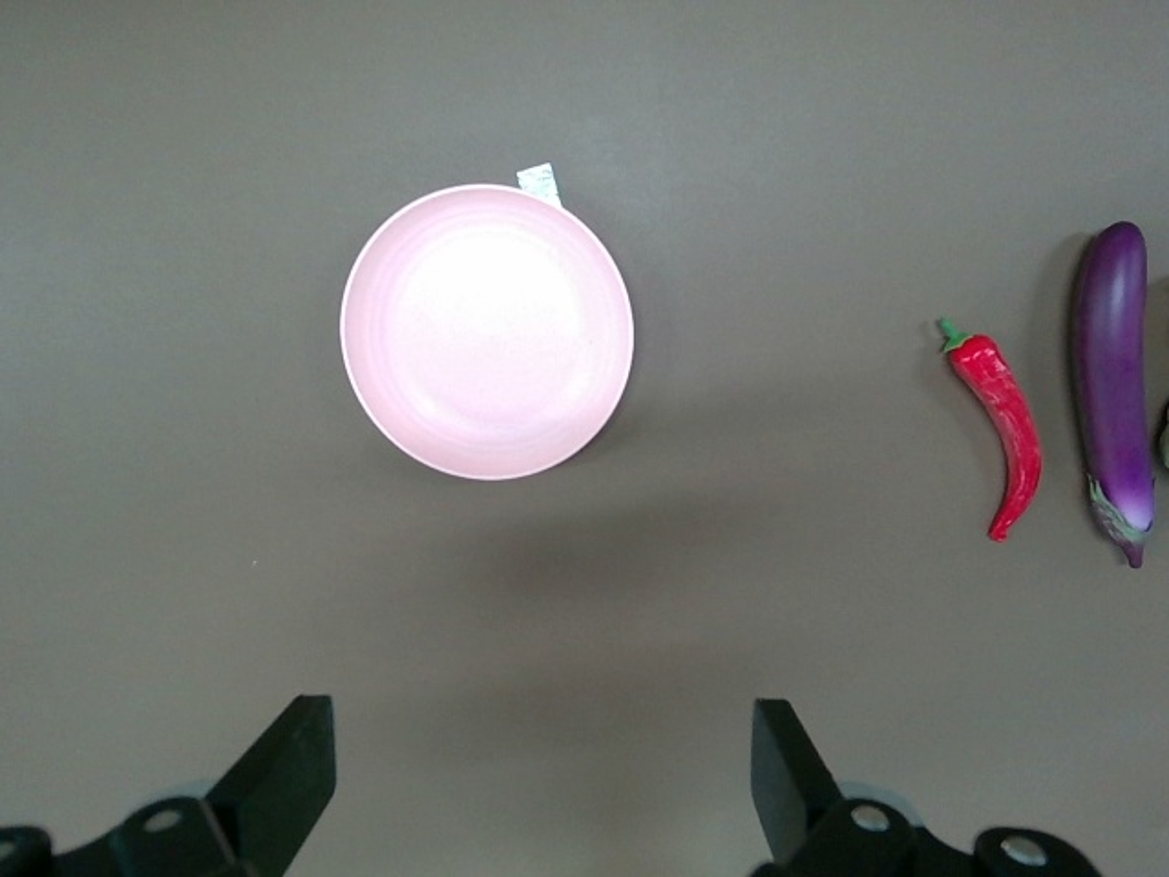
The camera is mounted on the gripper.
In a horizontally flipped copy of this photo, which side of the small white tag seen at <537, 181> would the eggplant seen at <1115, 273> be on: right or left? Left.
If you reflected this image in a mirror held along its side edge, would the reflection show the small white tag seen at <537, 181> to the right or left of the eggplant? Right.
